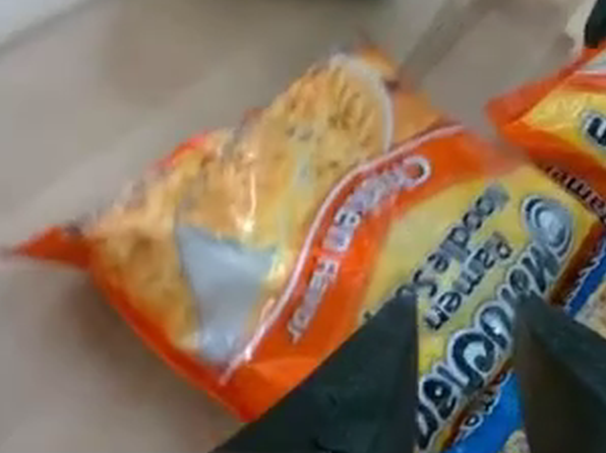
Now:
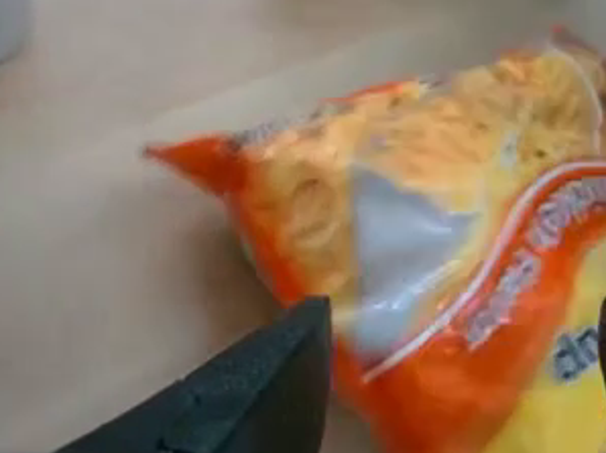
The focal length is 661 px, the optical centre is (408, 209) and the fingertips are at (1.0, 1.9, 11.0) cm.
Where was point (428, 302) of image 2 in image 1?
[254, 312]
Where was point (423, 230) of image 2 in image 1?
[240, 260]
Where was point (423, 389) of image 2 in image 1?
[263, 377]
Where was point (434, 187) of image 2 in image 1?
[240, 229]
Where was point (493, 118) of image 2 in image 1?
[289, 145]
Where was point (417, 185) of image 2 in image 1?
[226, 232]
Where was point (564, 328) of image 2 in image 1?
[367, 304]
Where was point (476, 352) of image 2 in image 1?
[299, 340]
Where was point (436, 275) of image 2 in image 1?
[256, 292]
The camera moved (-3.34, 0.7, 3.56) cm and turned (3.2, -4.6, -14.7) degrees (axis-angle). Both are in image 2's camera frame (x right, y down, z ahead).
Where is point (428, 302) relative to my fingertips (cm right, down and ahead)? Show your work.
Same point in image 1: (254, 312)
Lens distortion: small
With the camera's turn undone = (254, 312) rotated by (-3.2, 4.6, 14.7) degrees = (282, 312)
Disparity in x = 282 - 428 = -146 px
Pixels from centre = 282 - 408 = -126 px
Depth = (focal length * move right - pixels from centre * move ahead) / disparity = (661 * (-3.34) - (-126) * 3.56) / (-146) = (-2207.74 - (-448.56)) / (-146) = -1759.18 / (-146) = 12.0 cm
Right of the camera = (x - centre x) * depth / focal length = (428 - 408) * 12.0 / 661 = 0.4 cm
Down from the camera = (y - centre y) * depth / focal length = (302 - 209) * 12.0 / 661 = 1.7 cm
From the fingertips = (right, down, depth) - fingertips = (0.4, 1.7, 12.0) - (1.0, 1.9, 11.0) = (-0.6, -0.2, 1.0) cm
Between the fingers? maybe
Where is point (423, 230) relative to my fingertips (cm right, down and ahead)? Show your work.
Same point in image 1: (240, 260)
Lens distortion: small
With the camera's turn undone = (240, 260) rotated by (-3.2, 4.6, 14.7) degrees = (282, 259)
Disparity in x = 282 - 423 = -141 px
Pixels from centre = 282 - 408 = -126 px
Depth = (focal length * move right - pixels from centre * move ahead) / disparity = (661 * (-3.34) - (-126) * 3.56) / (-141) = (-2207.74 - (-448.56)) / (-141) = -1759.18 / (-141) = 12.5 cm
Right of the camera = (x - centre x) * depth / focal length = (423 - 408) * 12.5 / 661 = 0.3 cm
Down from the camera = (y - centre y) * depth / focal length = (230 - 209) * 12.5 / 661 = 0.4 cm
From the fingertips = (right, down, depth) - fingertips = (0.3, 0.4, 12.5) - (1.0, 1.9, 11.0) = (-0.7, -1.5, 1.5) cm
Between the fingers? no
